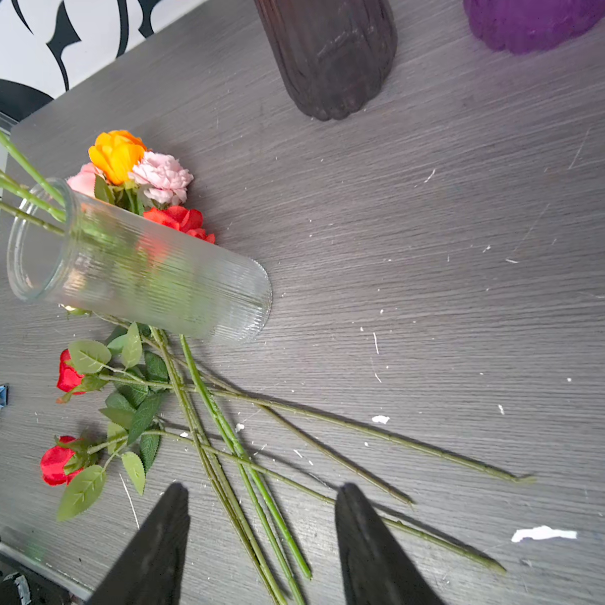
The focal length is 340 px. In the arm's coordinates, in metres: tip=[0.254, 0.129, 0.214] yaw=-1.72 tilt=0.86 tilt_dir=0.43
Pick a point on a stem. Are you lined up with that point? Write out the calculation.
Stem: pixel (401, 526)
Spot straight below the gripper: (403, 426)
Offset right in the image ≈ -0.006 m
Offset up in the image ≈ -0.065 m
Image right, in the arm's axes = (cos(yaw), sin(yaw)) = (cos(-1.72), sin(-1.72)) = (-0.149, -0.989)
Image up, in the arm's axes = (-sin(yaw), cos(yaw)) = (0.989, -0.149)
Move = offset right * image right + offset up * image up = -0.006 * (-0.149, -0.989) + (-0.065) * (0.989, -0.149) = (-0.063, 0.016) m
Target = tip + move = (0.254, 0.129) + (-0.063, 0.016) = (0.191, 0.145) m
Length of the move = sqrt((-0.063)^2 + 0.016^2) = 0.065 m
Lined up (within 0.02 m)? 0.065 >= 0.02, so no
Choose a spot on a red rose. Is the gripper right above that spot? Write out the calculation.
Red rose: pixel (58, 455)
Spot straight below the gripper: (403, 426)
Offset right in the image ≈ -0.383 m
Offset up in the image ≈ -0.044 m
Image right, in the arm's axes = (cos(yaw), sin(yaw)) = (cos(-1.72), sin(-1.72)) = (-0.149, -0.989)
Image up, in the arm's axes = (-sin(yaw), cos(yaw)) = (0.989, -0.149)
Move = offset right * image right + offset up * image up = -0.383 * (-0.149, -0.989) + (-0.044) * (0.989, -0.149) = (0.014, 0.385) m
Target = tip + move = (0.254, 0.129) + (0.014, 0.385) = (0.268, 0.514) m
Length of the move = sqrt(0.014^2 + 0.385^2) = 0.385 m
Lined up (within 0.02 m)? 0.385 >= 0.02, so no
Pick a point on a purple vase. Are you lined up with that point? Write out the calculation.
Purple vase: pixel (519, 26)
Spot straight below the gripper: (403, 426)
Offset right in the image ≈ 0.108 m
Offset up in the image ≈ 0.267 m
Image right, in the arm's axes = (cos(yaw), sin(yaw)) = (cos(-1.72), sin(-1.72)) = (-0.149, -0.989)
Image up, in the arm's axes = (-sin(yaw), cos(yaw)) = (0.989, -0.149)
Move = offset right * image right + offset up * image up = 0.108 * (-0.149, -0.989) + 0.267 * (0.989, -0.149) = (0.248, -0.147) m
Target = tip + move = (0.254, 0.129) + (0.248, -0.147) = (0.502, -0.018) m
Length of the move = sqrt(0.248^2 + (-0.147)^2) = 0.288 m
Lined up (within 0.02 m)? 0.288 >= 0.02, so no
